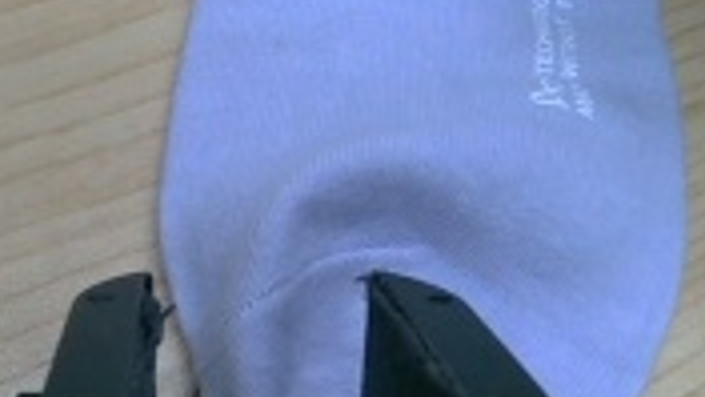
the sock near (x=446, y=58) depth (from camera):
14.8 centimetres
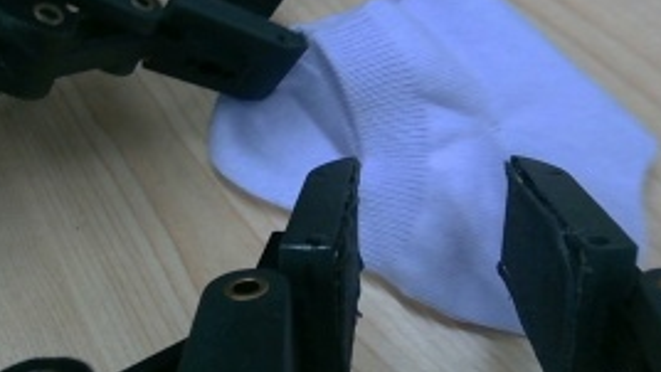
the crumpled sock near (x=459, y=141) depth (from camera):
11.9 centimetres
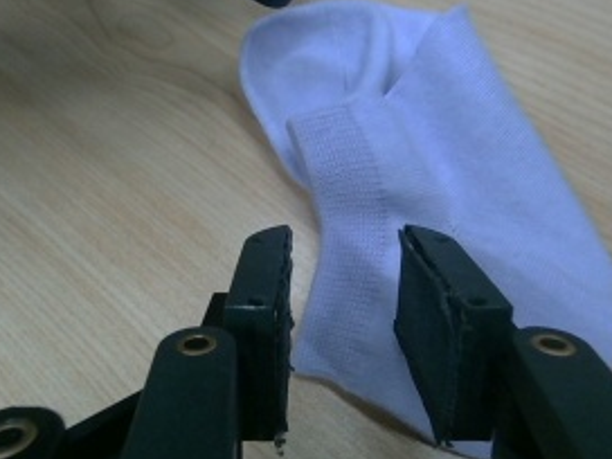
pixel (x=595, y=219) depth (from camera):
13.4 centimetres
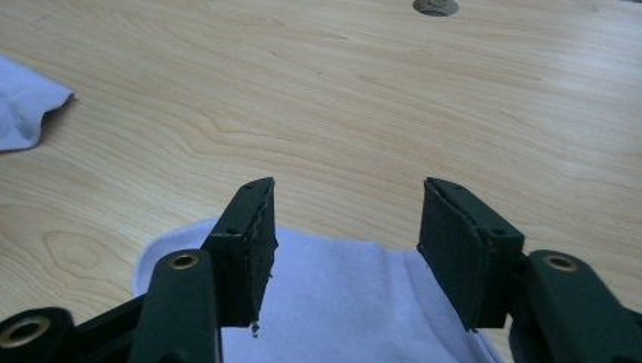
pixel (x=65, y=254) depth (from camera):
19.0 centimetres
